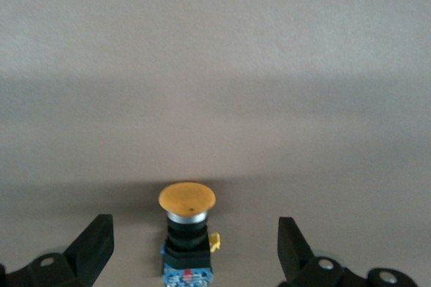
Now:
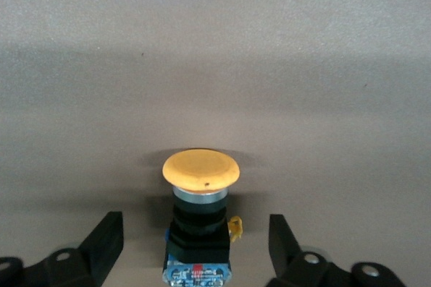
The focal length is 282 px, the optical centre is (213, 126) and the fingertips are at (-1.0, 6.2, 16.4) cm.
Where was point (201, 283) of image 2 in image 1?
[190, 285]
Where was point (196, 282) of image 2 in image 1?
[187, 284]
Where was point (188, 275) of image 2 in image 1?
[180, 279]
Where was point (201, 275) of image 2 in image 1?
[190, 278]
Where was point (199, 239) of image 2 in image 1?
[187, 251]
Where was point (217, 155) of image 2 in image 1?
[199, 186]
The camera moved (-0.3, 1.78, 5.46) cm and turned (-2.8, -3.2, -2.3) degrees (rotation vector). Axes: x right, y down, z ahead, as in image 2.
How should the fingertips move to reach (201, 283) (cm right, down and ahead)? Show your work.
In image 1: (190, 285)
Lens distortion: small
Corrected for the turn = (190, 285) rotated by (2.8, 3.2, 2.3) degrees = (200, 266)
Parallax in y = 266 - 283 = -17 px
Pixels from centre = 266 - 126 = 140 px
Depth = (focal length · move down - pixels from centre · move ahead) / parallax = (282 · 1.78 - 140 · 5.46) / (-17) = (501.96 - 764.4) / (-17) = -262.44 / (-17) = 15.4 cm
Right of the camera = (x - centre x) · depth / focal length = (201 - 213) · 15.4 / 282 = -0.7 cm
Down from the camera = (y - centre y) · depth / focal length = (283 - 126) · 15.4 / 282 = 8.6 cm
Offset = (right, down, depth) - fingertips = (-0.7, 8.6, 15.4) - (-1.0, 6.2, 16.4) = (0.3, 2.4, -1.0) cm
Between the fingers? no
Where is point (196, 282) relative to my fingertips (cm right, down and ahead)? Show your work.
In image 1: (187, 284)
Lens distortion: small
Corrected for the turn = (187, 284) rotated by (2.8, 3.2, 2.3) degrees = (197, 265)
Parallax in y = 265 - 282 = -17 px
Pixels from centre = 265 - 126 = 139 px
Depth = (focal length · move down - pixels from centre · move ahead) / parallax = (282 · 1.78 - 139 · 5.46) / (-17) = (501.96 - 758.94) / (-17) = -256.98 / (-17) = 15.1 cm
Right of the camera = (x - centre x) · depth / focal length = (196 - 213) · 15.1 / 282 = -0.9 cm
Down from the camera = (y - centre y) · depth / focal length = (282 - 126) · 15.1 / 282 = 8.4 cm
Offset = (right, down, depth) - fingertips = (-0.9, 8.4, 15.1) - (-1.0, 6.2, 16.4) = (0.1, 2.2, -1.3) cm
Between the fingers? no
